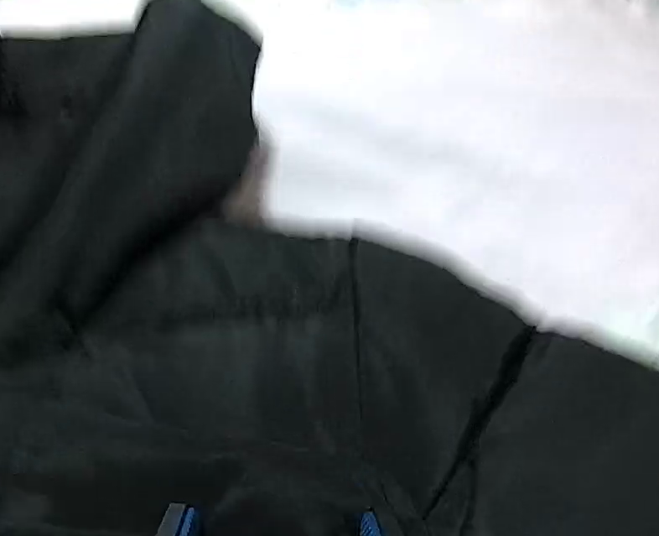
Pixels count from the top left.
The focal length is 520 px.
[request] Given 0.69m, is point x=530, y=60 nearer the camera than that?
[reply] Yes.
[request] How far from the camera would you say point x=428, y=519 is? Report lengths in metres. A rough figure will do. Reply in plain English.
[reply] 0.10m or so.
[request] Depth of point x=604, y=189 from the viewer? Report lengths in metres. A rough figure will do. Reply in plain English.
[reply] Point x=604, y=189 sits about 0.24m away.
